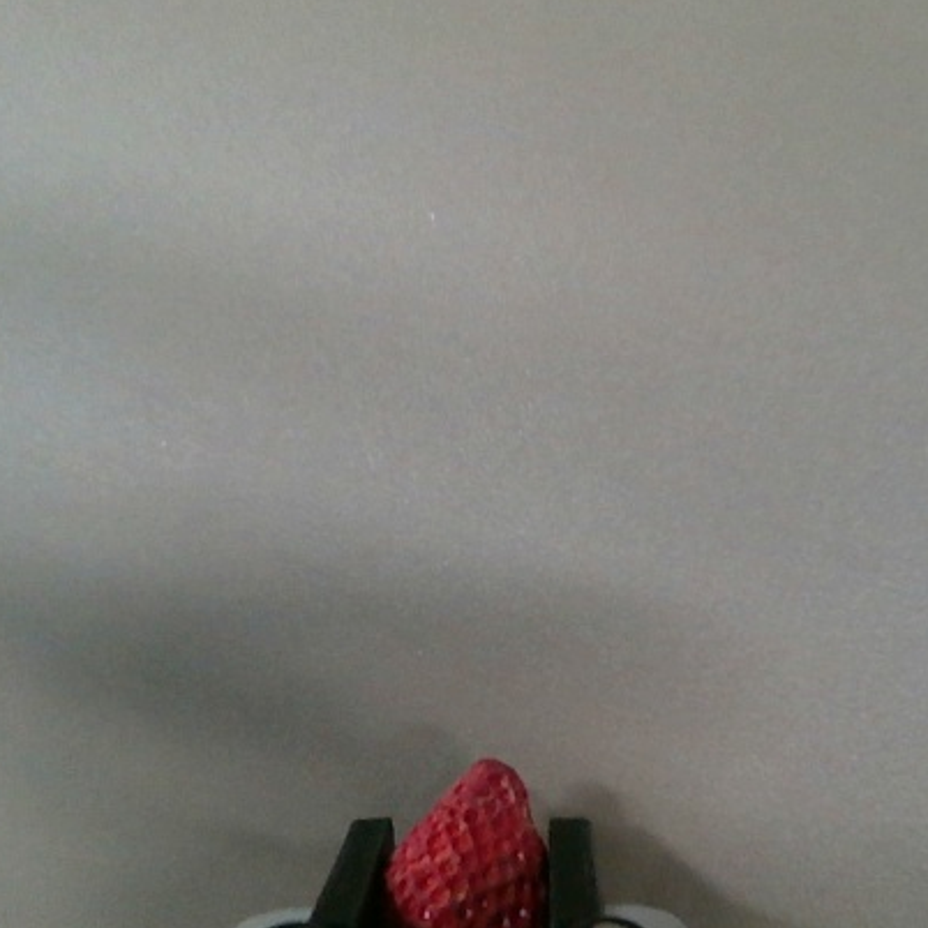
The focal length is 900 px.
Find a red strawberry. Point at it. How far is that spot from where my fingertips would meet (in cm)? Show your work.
Where the fingertips would meet: at (471, 869), depth ~ 16.4 cm
Red strawberry: at (465, 876), depth ~ 13.8 cm
Ahead = object depth - fingertip depth = 13.8 - 16.4 = -2.6 cm
Right of the fingertips ~ 0.1 cm
Down from the fingertips ~ -0.8 cm
Total distance = sqrt(ahead**2 + right**2 + down**2) = sqrt((-2.6)**2 + 0.1**2 + (-0.8)**2) = 2.7 cm
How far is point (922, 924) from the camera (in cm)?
15.5
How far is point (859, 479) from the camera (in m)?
0.167
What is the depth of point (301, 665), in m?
0.192
